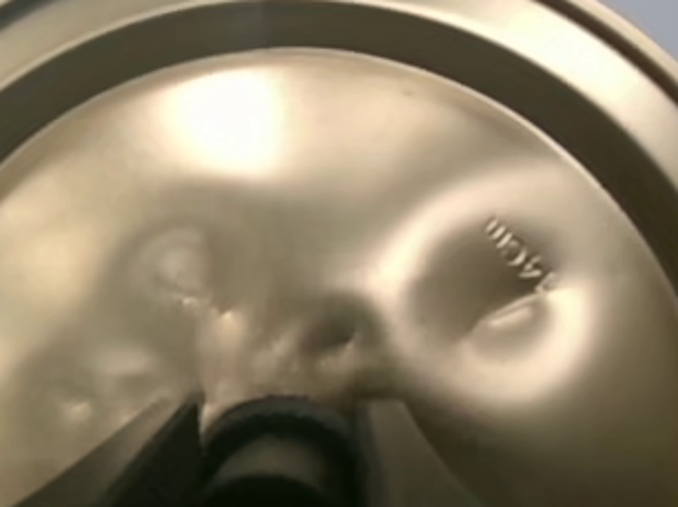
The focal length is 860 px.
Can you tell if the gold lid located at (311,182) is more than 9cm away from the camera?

Yes

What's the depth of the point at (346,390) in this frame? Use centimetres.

14.1cm

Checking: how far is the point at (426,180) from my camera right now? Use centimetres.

14.1cm

